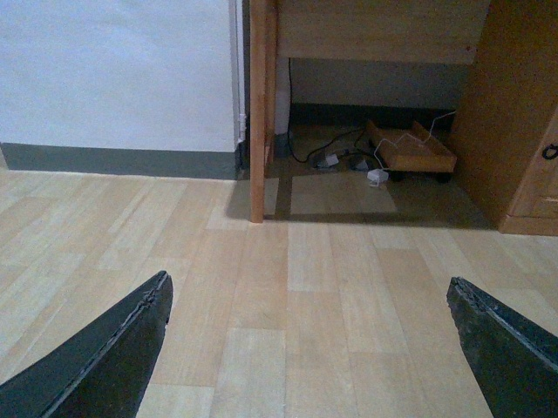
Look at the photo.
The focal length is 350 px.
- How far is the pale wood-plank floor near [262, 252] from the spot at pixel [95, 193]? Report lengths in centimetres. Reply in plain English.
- About 65.9 centimeters apart.
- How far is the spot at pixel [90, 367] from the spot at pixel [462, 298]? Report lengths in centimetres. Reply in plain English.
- About 9.0 centimeters apart.
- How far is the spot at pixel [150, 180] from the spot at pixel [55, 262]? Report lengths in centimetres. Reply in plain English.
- About 48.2 centimeters apart.
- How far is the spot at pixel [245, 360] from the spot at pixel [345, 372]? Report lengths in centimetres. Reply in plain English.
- About 18.8 centimeters apart.
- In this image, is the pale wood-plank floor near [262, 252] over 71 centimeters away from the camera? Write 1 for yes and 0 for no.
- 1
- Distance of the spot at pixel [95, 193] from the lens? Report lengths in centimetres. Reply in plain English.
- It's roughly 118.7 centimeters from the lens.
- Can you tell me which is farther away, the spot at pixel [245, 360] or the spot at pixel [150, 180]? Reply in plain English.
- Probably the spot at pixel [150, 180].
